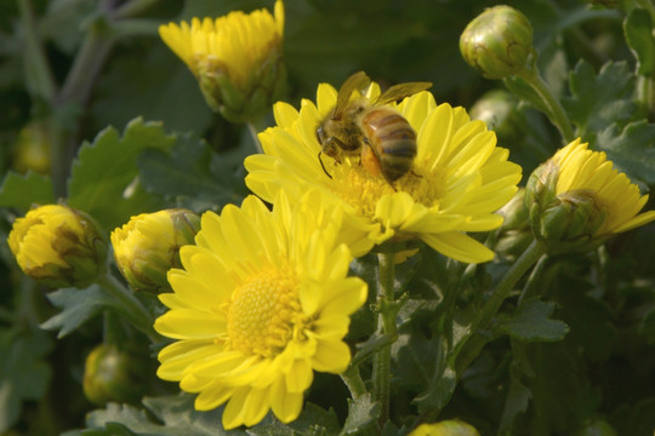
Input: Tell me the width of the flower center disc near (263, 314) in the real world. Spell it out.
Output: one centimetre
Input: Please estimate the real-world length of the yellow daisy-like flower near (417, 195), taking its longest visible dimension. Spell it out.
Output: three centimetres
